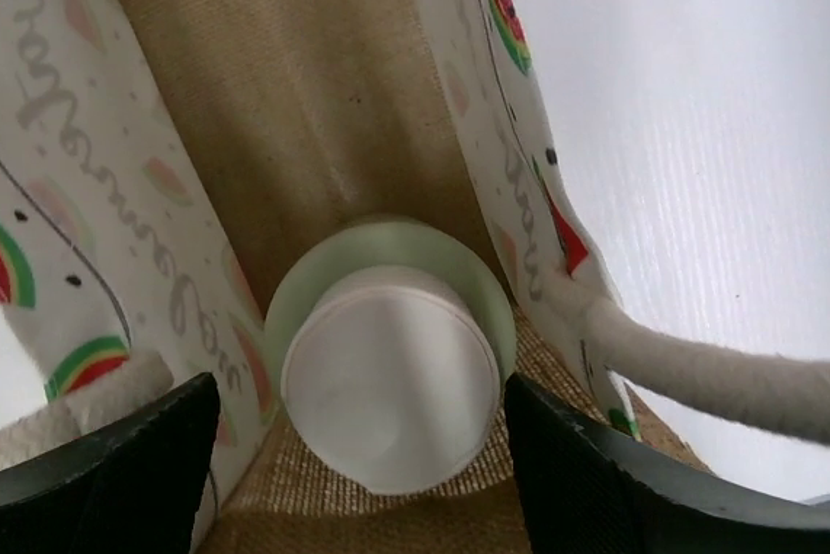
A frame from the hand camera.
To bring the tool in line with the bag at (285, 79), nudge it left.
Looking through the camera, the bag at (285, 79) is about 9.6 inches away.
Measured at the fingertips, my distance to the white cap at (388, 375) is 1.4 inches.
